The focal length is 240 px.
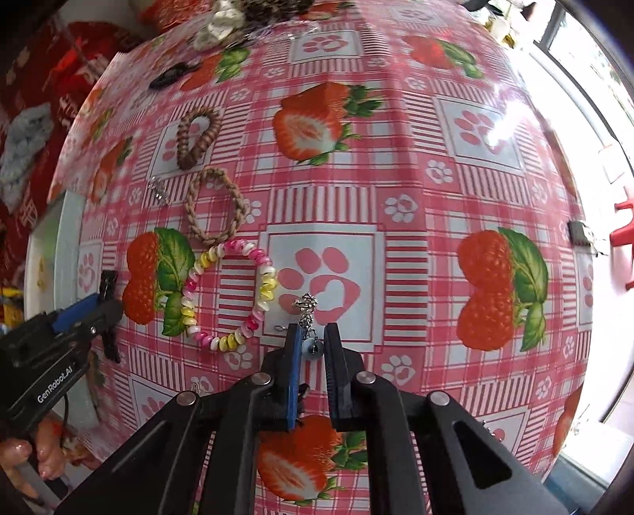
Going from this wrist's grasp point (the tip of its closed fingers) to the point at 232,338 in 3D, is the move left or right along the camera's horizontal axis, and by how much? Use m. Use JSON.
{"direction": "left", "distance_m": 0.049}

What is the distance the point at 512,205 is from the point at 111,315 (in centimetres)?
30.9

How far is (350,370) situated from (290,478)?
0.120 m

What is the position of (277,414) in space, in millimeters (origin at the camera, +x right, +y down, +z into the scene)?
(-10, 44, 65)

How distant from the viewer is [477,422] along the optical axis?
0.048m

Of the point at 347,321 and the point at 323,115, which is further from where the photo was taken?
the point at 323,115

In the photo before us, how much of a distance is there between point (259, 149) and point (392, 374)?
175mm

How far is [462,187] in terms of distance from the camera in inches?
5.20

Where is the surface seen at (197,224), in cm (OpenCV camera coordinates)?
(-8.0, -3.2, 15.8)

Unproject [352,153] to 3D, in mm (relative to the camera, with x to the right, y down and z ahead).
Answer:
(28, -77, 148)

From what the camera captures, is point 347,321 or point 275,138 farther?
point 275,138

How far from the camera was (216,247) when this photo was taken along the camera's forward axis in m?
0.150

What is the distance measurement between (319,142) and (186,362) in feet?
0.593

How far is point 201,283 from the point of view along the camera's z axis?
0.154m

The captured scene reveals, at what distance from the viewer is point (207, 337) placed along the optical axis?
5.65 inches

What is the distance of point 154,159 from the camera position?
0.183 m

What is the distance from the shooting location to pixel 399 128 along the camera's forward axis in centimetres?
14.4

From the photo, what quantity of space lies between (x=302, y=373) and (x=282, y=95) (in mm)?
212

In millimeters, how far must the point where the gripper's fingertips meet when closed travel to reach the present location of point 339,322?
18

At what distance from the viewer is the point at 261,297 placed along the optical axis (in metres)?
0.138

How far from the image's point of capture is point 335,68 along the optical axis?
16.2 centimetres

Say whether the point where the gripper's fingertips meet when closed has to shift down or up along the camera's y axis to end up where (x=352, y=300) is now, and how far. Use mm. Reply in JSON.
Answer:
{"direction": "up", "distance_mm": 19}

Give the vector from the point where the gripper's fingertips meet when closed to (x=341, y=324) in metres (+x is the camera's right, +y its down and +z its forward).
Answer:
(0.017, -0.006, 0.006)

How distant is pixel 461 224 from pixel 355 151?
0.274ft
